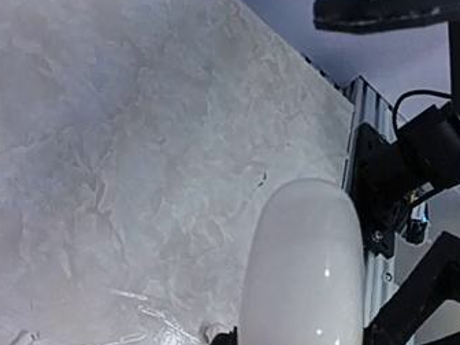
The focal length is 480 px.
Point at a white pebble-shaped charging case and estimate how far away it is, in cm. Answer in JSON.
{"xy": [299, 297], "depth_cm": 7.4}
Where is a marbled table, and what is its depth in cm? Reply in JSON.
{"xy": [59, 58], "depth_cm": 35.7}
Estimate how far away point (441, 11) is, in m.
0.090
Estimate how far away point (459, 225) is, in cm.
70.5
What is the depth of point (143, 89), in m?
0.406
